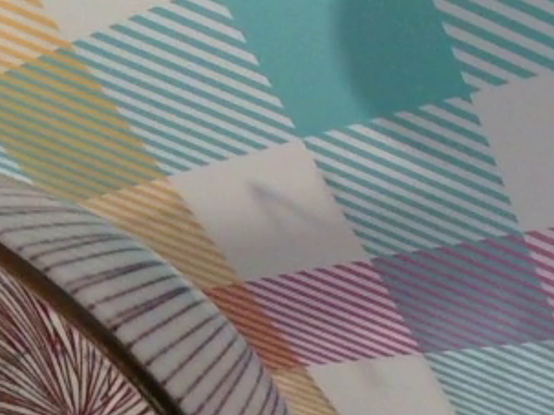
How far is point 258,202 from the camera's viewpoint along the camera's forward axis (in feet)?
1.311

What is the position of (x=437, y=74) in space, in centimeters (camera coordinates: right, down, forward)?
(7.1, -5.9, 31.8)

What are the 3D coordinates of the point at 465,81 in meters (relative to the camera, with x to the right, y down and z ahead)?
(0.083, -0.055, 0.316)

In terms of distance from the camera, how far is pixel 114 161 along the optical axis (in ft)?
1.342

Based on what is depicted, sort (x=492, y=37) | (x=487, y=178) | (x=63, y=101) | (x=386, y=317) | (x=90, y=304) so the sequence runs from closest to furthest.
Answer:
(x=90, y=304) → (x=492, y=37) → (x=487, y=178) → (x=63, y=101) → (x=386, y=317)

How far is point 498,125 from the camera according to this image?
12.85 inches

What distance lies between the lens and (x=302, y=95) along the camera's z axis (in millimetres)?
345

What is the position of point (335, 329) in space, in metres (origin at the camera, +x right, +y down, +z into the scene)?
(0.038, 0.079, 0.458)

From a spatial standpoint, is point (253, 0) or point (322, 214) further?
point (322, 214)

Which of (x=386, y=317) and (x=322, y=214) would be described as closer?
(x=322, y=214)

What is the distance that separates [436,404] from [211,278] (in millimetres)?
179

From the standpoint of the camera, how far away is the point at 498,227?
365 mm

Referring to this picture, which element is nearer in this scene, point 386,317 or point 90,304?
point 90,304

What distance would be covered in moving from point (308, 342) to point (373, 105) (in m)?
0.196

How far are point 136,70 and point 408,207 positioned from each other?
154 millimetres

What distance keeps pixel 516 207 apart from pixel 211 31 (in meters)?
0.171

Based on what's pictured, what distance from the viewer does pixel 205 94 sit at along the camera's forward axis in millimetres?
360

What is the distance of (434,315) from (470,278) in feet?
0.133

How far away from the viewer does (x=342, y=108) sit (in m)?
0.344

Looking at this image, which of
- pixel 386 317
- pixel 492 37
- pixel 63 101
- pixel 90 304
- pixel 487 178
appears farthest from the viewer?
pixel 386 317

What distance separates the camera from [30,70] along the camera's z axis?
0.381 meters

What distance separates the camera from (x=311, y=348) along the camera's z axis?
18.78 inches

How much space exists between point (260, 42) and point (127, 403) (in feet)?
0.746
